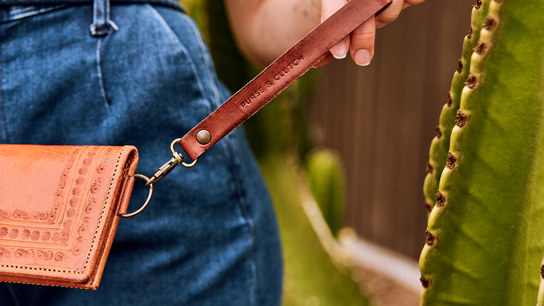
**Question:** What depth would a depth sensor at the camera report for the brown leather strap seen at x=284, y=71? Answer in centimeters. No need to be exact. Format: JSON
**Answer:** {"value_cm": 42}

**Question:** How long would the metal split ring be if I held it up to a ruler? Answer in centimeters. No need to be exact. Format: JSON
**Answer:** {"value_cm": 3}

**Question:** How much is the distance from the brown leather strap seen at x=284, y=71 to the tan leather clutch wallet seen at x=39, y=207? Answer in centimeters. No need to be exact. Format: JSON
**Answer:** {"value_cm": 19}

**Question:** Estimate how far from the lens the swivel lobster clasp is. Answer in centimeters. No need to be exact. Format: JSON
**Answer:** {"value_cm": 45}

